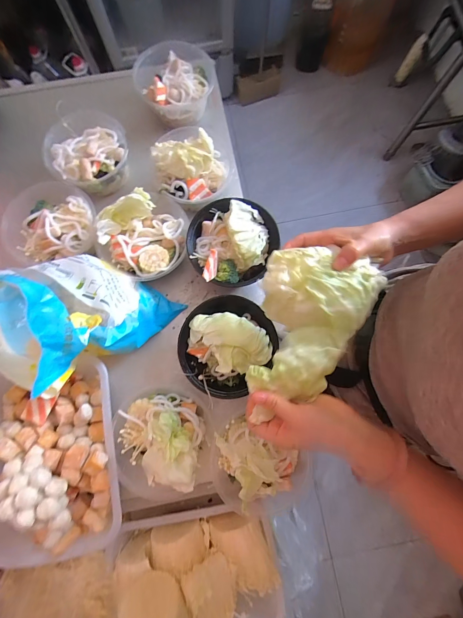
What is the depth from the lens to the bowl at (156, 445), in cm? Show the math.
Edges: (163, 387), (162, 501)
Actual size across the view: about 18.9 cm
Size in the image = sqrt((163 - 162)^2 + (501 - 387)^2) = 114 px
Focal length: about 280 px
Distance from the camera = focal length * actual size / size in the image = 280 * 18.9 / 114 = 46.4 cm
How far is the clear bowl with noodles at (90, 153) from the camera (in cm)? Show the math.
Edges: (42, 151), (128, 151)
Actual size across the view: about 17.4 cm
Size in the image = 128 - 42 = 86 px
Distance from the camera = focal length * actual size / size in the image = 280 * 17.4 / 86 = 56.7 cm
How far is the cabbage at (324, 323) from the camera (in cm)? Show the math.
Edges: (330, 247), (299, 402)
Actual size across the view: about 20.3 cm
Size in the image = sqrt((330 - 299)^2 + (402 - 247)^2) = 158 px
Distance from the camera = focal length * actual size / size in the image = 280 * 20.3 / 158 = 36.0 cm
